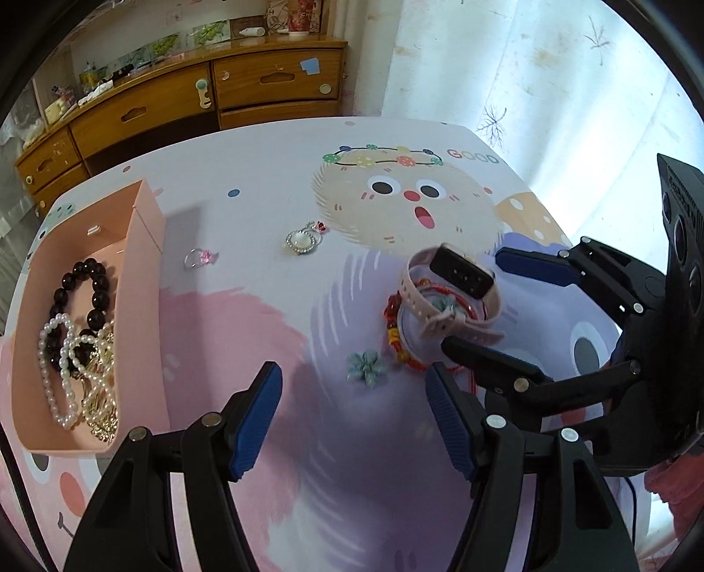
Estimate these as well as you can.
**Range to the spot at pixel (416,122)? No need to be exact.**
Around 316 millimeters

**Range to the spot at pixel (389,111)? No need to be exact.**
Around 390 millimeters

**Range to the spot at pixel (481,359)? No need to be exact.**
Around 117 millimeters

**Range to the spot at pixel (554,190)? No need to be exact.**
Around 238 millimeters

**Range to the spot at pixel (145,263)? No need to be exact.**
Around 136 millimeters

